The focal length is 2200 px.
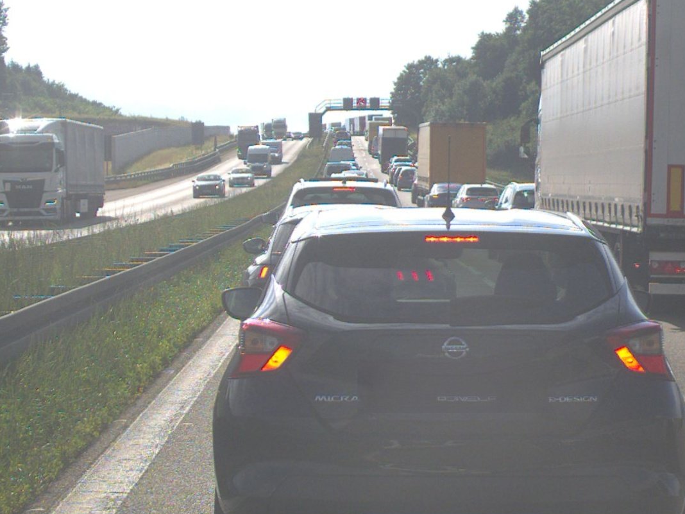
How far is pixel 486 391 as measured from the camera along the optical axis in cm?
746

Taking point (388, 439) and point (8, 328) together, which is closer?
point (388, 439)

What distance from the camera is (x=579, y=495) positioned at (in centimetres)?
750

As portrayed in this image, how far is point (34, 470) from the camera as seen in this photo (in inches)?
449

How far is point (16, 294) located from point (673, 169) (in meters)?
10.8

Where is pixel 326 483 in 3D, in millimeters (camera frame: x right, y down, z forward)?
(-53, 763, 7459)

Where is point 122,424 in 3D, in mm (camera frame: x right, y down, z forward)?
(-1431, 1085, 14377)

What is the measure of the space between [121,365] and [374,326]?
8563 mm

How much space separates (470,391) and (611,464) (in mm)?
536

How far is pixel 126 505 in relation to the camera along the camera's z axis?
35.1 ft

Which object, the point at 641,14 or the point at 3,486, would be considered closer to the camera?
the point at 3,486

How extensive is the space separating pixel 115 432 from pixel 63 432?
0.99 meters

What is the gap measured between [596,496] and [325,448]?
3.05ft

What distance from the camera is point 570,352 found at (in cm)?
746

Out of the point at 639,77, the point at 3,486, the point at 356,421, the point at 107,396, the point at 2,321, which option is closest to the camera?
the point at 356,421

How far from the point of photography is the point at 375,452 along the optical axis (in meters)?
7.51

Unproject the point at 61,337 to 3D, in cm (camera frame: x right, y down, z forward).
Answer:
(-197, 56, 1542)

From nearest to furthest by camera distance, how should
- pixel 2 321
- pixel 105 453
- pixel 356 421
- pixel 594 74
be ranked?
pixel 356 421, pixel 105 453, pixel 2 321, pixel 594 74

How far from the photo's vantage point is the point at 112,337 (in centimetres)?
1577

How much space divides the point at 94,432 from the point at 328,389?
5.93 metres

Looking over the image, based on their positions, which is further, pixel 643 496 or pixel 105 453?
pixel 105 453

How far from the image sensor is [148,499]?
10.9 metres

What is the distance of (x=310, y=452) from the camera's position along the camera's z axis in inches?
292
